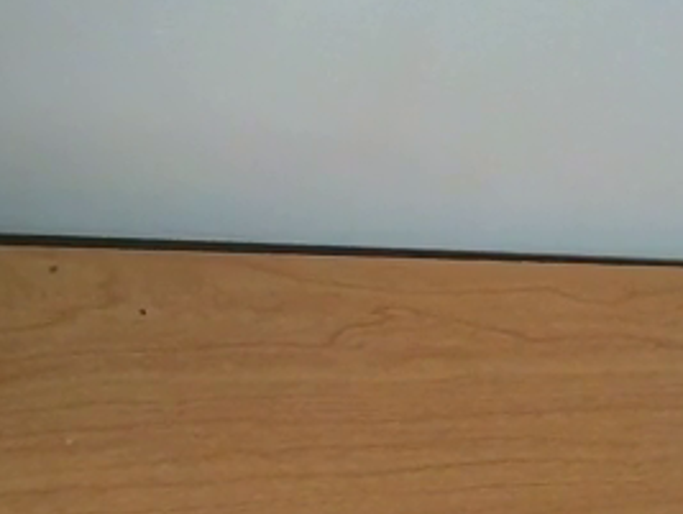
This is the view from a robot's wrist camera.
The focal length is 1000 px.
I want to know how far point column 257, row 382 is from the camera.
about 352 mm

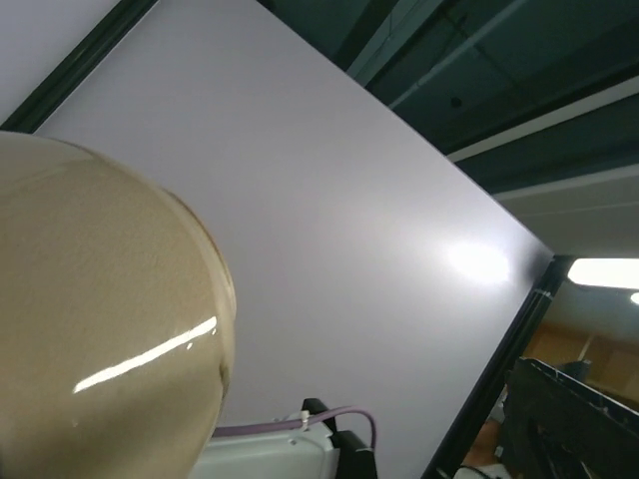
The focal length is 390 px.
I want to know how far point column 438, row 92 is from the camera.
about 2786 mm

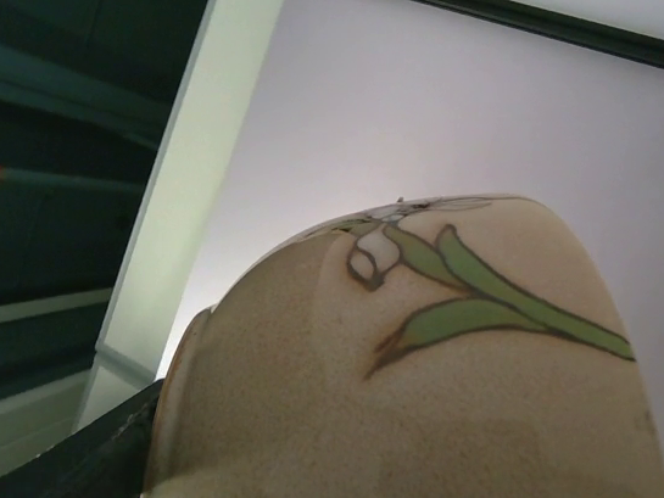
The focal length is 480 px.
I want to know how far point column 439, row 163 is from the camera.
about 778 mm

